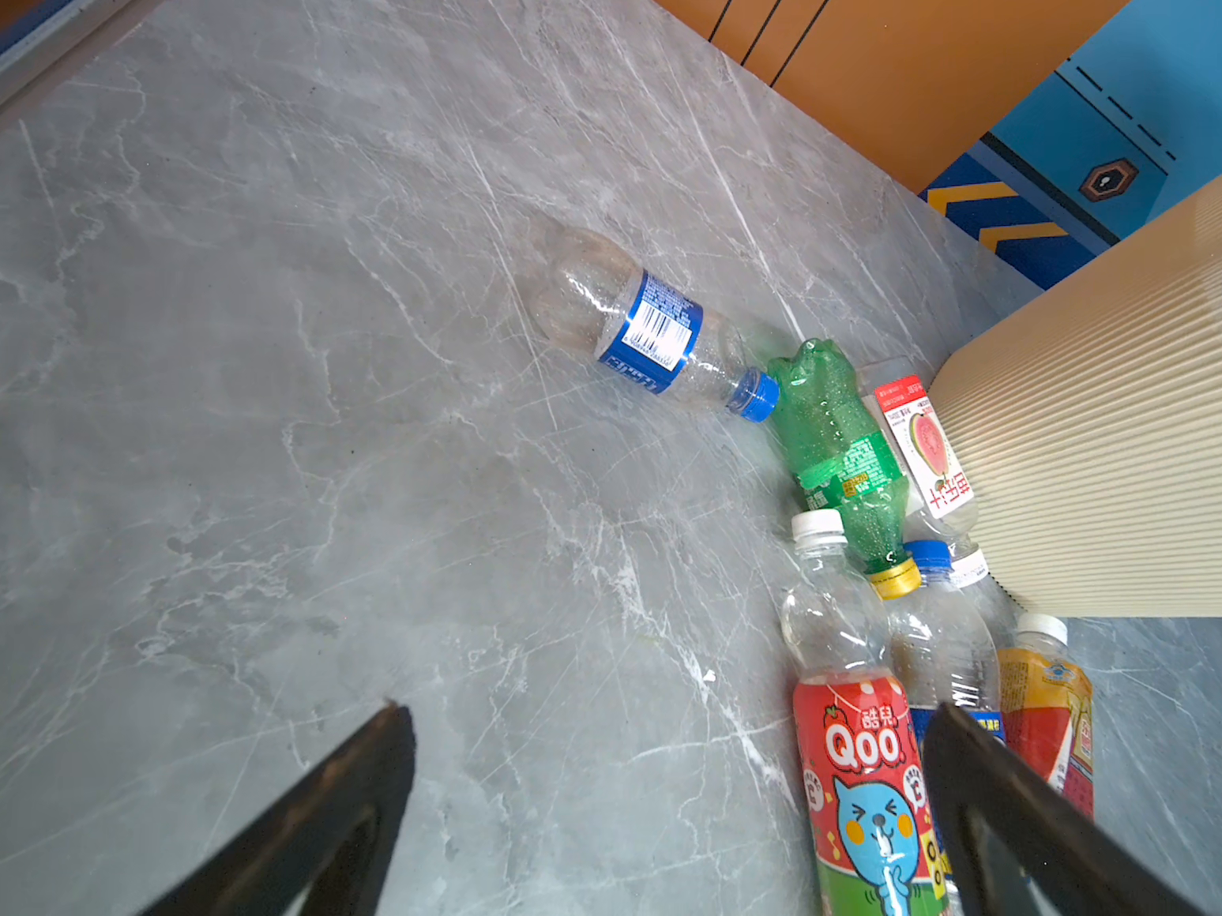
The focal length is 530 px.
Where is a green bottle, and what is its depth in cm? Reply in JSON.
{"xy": [840, 459], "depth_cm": 32.8}
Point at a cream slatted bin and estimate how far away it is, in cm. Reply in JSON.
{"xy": [1198, 417], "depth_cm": 27.9}
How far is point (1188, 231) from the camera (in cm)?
31.0
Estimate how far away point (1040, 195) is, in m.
0.571
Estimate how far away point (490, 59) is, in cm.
37.8
